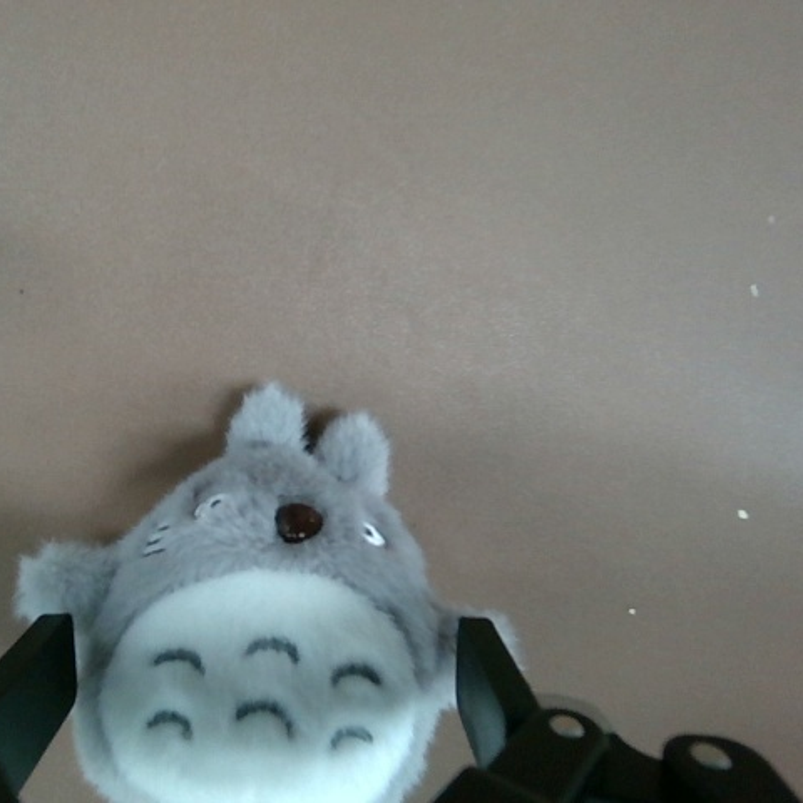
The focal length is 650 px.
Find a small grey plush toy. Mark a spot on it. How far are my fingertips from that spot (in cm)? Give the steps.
Where the fingertips would meet: pixel (265, 653), depth ≈ 16.4 cm
Small grey plush toy: pixel (265, 634), depth ≈ 13.4 cm
Ahead = object depth − fingertip depth = 13.4 − 16.4 = -3.0 cm
Right of the fingertips ≈ 0.2 cm
Down from the fingertips ≈ -1.6 cm
Distance = √(ahead² + right² + down²) = √((-3.0)² + 0.2² + (-1.6)²) = 3.4 cm
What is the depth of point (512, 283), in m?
0.201
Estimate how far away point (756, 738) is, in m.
0.272
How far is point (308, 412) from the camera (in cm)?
19.1
